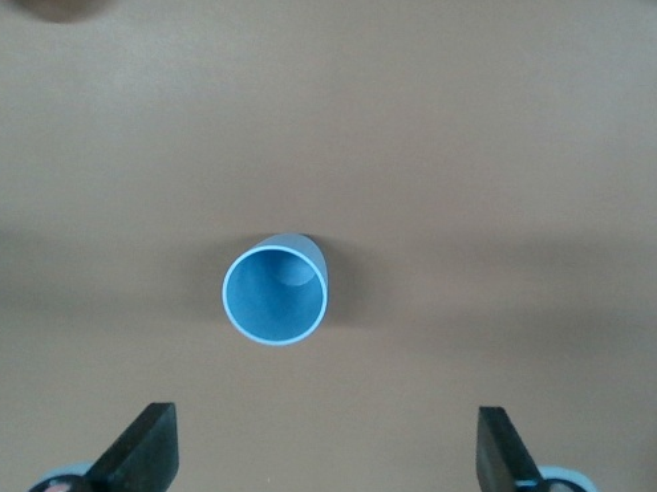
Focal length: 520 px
1. How far into the scene is pixel (470,13), counting from the camera?
A: 43.0 cm
B: 9.8 cm
C: 20.6 cm
A: 43.0 cm
2. If I'm looking through this camera, how far away is pixel (260,369)?
A: 52.1 cm
B: 16.9 cm
C: 29.7 cm
D: 9.7 cm
A: 52.1 cm
3. Which has the lower depth value, pixel (461,482) or pixel (124,76)?
A: pixel (124,76)
B: pixel (461,482)
A: pixel (124,76)
4. Quick one: depth of pixel (412,203)?
A: 47.2 cm
B: 75.2 cm
A: 47.2 cm
5. Let me know the depth of pixel (218,235).
A: 49.2 cm
B: 408.5 cm
C: 99.6 cm
D: 201.7 cm
A: 49.2 cm
6. From this vantage point, how far off is pixel (133,272)?
A: 26.1 cm
B: 50.6 cm
B: 50.6 cm
7. Any idea how far pixel (124,76) is from pixel (470,13)?
A: 30.9 cm
B: 59.4 cm
A: 30.9 cm
